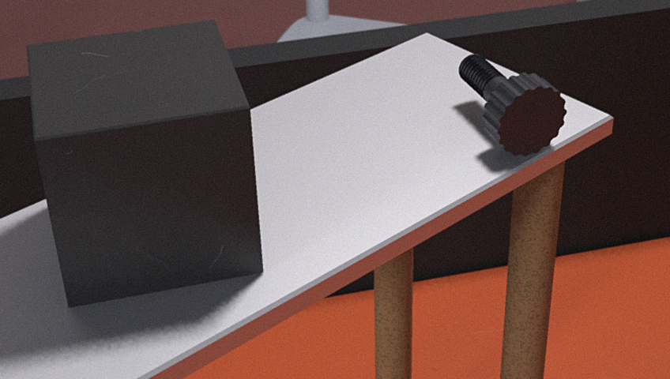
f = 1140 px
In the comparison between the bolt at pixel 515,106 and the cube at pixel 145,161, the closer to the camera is the cube.
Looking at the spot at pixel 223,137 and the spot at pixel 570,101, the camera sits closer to the spot at pixel 223,137.
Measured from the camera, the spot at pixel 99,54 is 30 cm away.
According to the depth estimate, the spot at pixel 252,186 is 29 cm from the camera.
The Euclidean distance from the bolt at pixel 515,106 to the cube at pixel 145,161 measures 12 cm.
